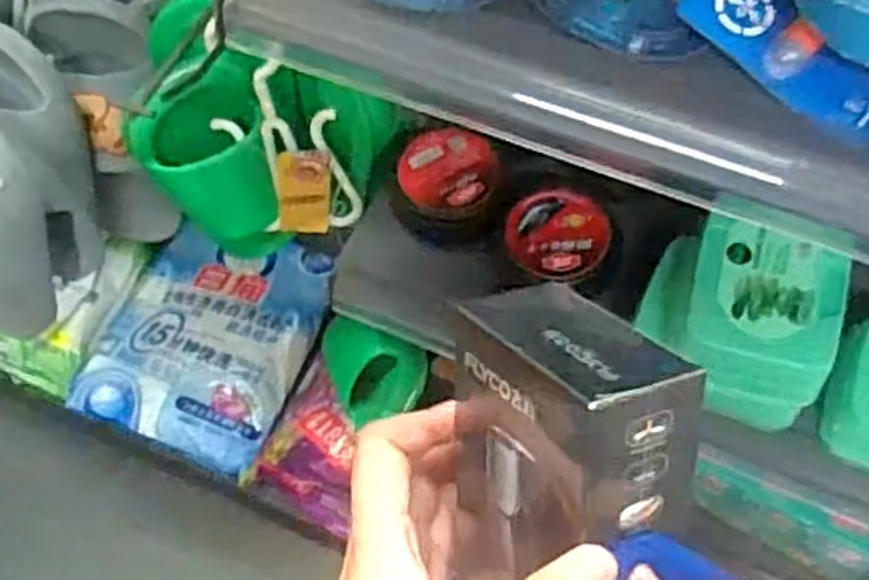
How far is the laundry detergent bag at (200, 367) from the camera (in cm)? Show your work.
Edges: (299, 242), (196, 464)
True size ≈ 36.4 cm
Size in pixels = sqrt((299 - 196)^2 + (464 - 242)^2) = 245 px
Focal length ≈ 900 px
Depth = focal length * true size / size in pixels = 900 * 36.4 / 245 = 133.7 cm
